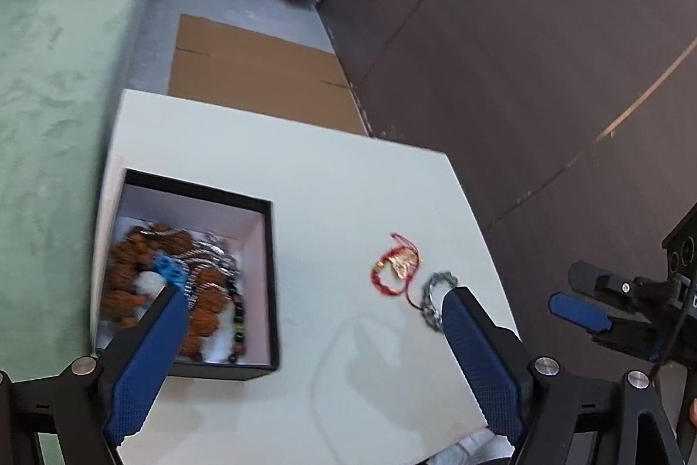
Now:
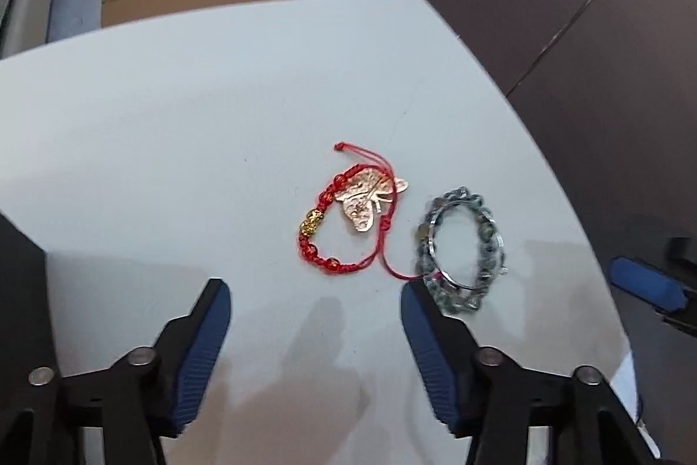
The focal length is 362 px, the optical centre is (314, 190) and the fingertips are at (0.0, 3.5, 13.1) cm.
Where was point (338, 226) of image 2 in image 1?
[389, 272]
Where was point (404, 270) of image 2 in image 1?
[416, 303]
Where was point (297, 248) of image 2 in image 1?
[370, 276]
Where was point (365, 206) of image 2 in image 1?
[403, 267]
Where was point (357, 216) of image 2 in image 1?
[399, 270]
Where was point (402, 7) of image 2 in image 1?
[433, 161]
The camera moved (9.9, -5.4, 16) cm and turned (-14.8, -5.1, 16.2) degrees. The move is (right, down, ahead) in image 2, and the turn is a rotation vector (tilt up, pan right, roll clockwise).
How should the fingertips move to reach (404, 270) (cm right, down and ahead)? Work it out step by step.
Same point in image 1: (416, 303)
Lens distortion: small
Without the rotation = (416, 303) rotated by (14.8, 5.1, -16.2) degrees = (462, 172)
Shift in y = 172 - 270 = -98 px
Pixels from centre = 172 - 190 = -18 px
Depth = (focal length * move down - pixels from centre * move ahead) / shift = (362 * (-5.4) - (-18) * 16) / (-98) = (-1954.8 - (-288)) / (-98) = -1666.8 / (-98) = 17.0 cm
Right of the camera ≈ 4.4 cm
Down from the camera ≈ 3.9 cm
Offset = (right, down, depth) - fingertips = (4.4, 3.9, 17.0) - (0.0, 3.5, 13.1) = (4.4, 0.4, 3.9) cm
Between the fingers? no
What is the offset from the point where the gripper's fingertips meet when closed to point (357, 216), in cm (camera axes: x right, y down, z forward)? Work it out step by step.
Same point in image 1: (399, 270)
Lens distortion: too large to triangulate
Estimated depth ≈ 18.3 cm
Right of the camera = (x - centre x) * depth / focal length = (357 - 314) * 18.3 / 362 = 2.2 cm
Down from the camera = (y - centre y) * depth / focal length = (216 - 190) * 18.3 / 362 = 1.3 cm
Offset = (right, down, depth) - fingertips = (2.2, 1.3, 18.3) - (0.0, 3.5, 13.1) = (2.2, -2.2, 5.2) cm
Between the fingers? no
